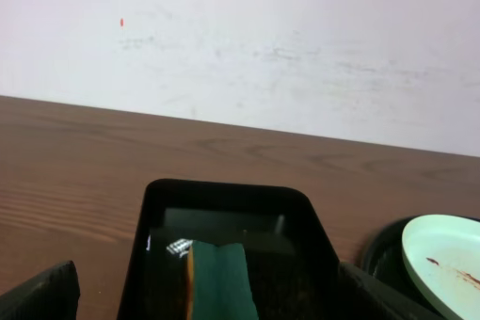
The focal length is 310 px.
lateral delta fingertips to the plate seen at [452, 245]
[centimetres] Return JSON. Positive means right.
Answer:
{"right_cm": 29.4}
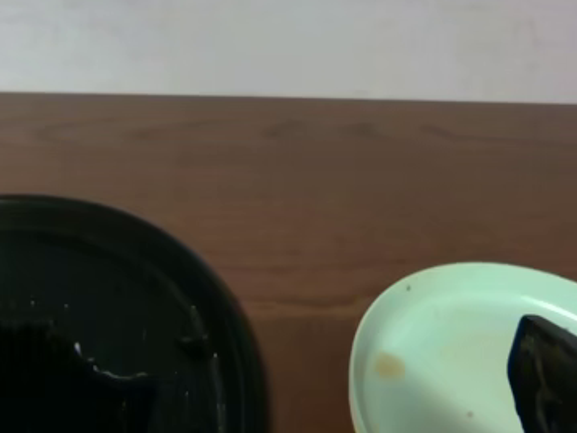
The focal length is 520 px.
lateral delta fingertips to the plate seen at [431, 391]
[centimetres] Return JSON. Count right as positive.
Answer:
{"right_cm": 9.4}
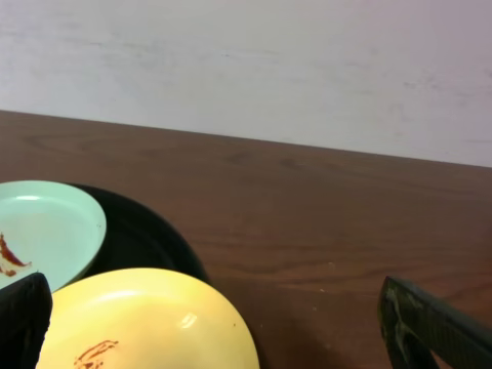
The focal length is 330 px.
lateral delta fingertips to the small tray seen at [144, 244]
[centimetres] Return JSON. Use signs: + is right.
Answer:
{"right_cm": -6.9}
